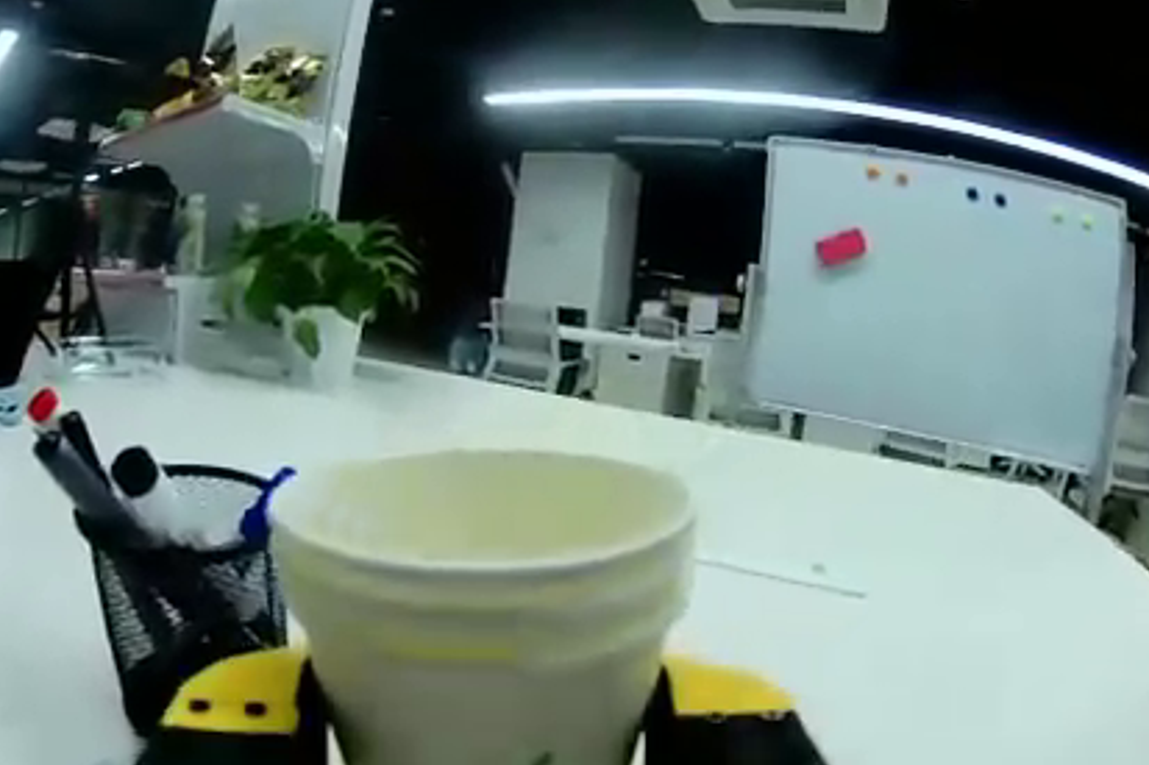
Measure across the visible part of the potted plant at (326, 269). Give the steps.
True span: about 23.9 cm
Edges: (275, 325), (369, 223)
Apparent span = sqrt((369 - 275)^2 + (325 - 223)^2) = 139 px
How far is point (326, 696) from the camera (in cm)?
7.9
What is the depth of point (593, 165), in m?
5.499
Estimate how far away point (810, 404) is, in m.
1.093
